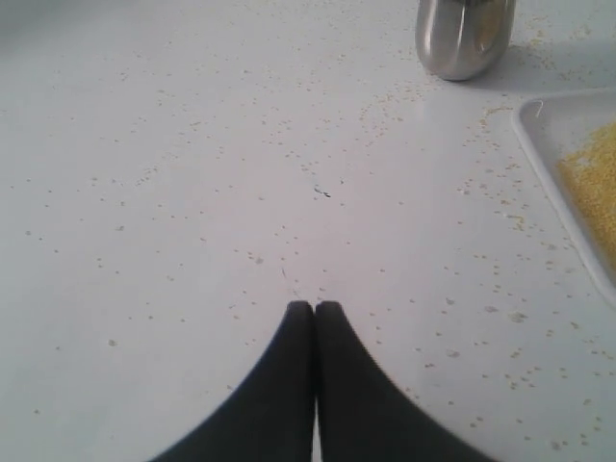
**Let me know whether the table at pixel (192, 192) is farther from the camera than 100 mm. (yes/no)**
yes

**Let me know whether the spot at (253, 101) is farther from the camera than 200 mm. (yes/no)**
yes

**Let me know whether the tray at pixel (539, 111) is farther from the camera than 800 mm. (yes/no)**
no

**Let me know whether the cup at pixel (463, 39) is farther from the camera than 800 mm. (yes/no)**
no

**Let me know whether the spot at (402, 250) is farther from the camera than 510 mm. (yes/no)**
no

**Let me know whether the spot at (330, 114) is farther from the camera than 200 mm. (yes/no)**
yes

